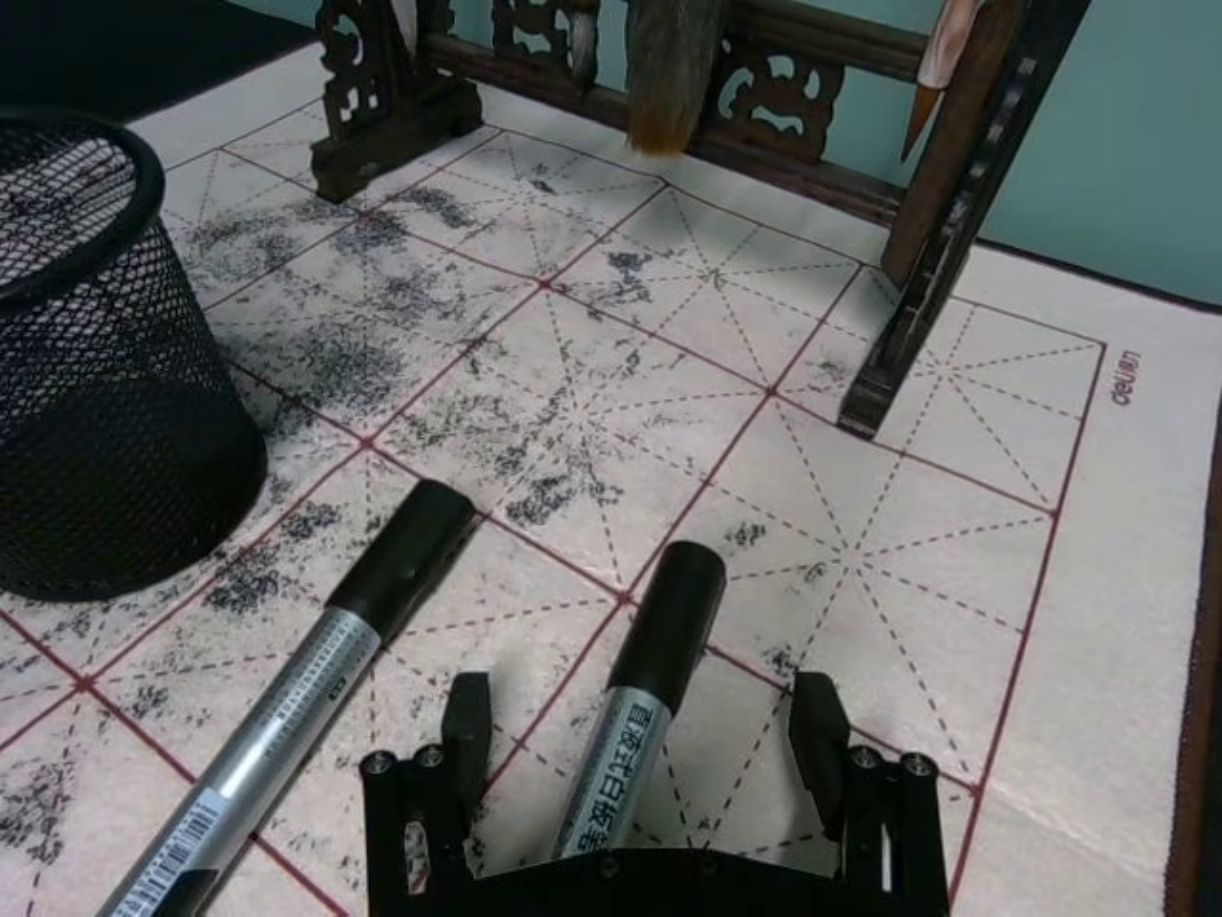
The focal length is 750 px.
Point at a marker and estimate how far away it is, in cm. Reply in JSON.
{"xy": [392, 577], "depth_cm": 19.8}
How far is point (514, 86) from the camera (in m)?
0.305
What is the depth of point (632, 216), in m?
0.342
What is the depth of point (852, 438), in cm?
25.8
